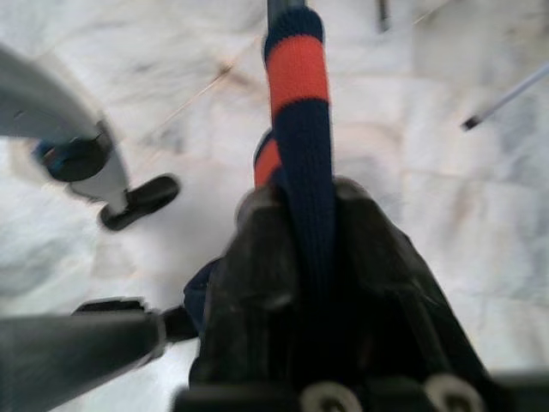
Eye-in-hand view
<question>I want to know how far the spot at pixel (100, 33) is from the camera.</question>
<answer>92.0 cm.</answer>
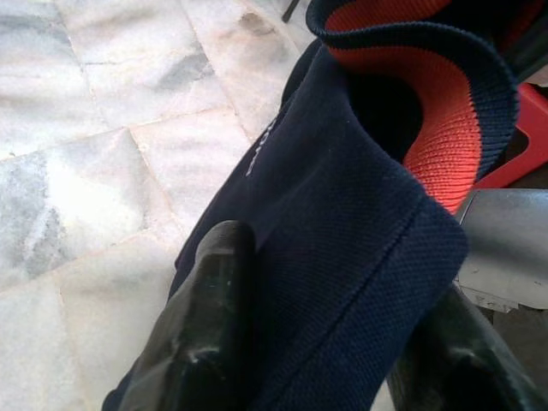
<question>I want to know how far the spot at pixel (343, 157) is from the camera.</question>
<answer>6.9 cm.</answer>
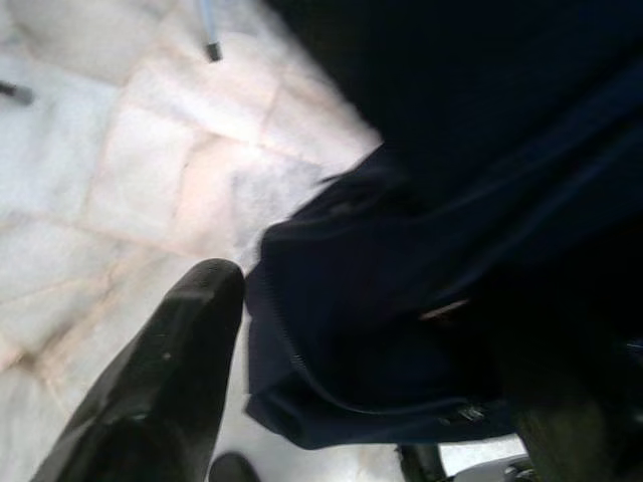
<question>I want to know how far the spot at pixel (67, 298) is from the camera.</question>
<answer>64.9 cm.</answer>
